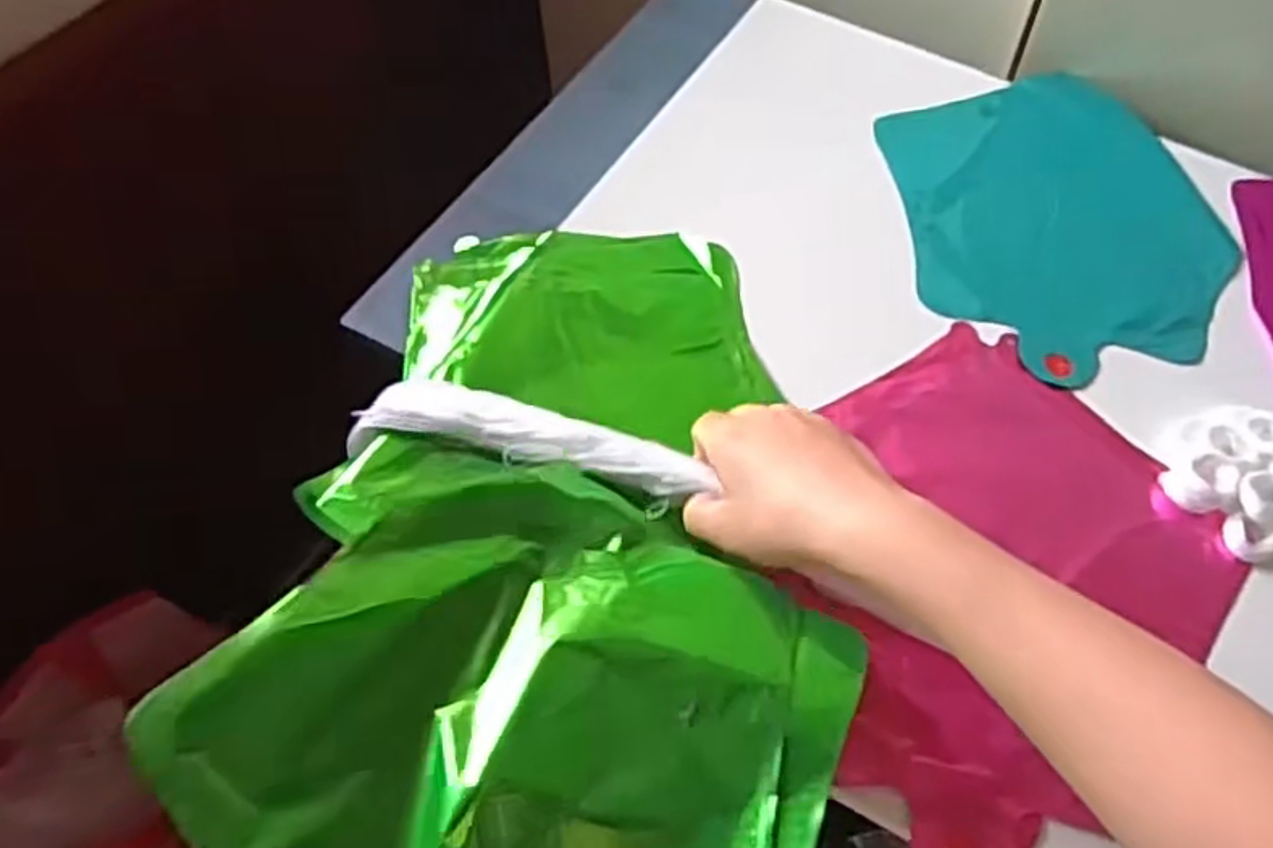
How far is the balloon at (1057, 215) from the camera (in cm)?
59.2
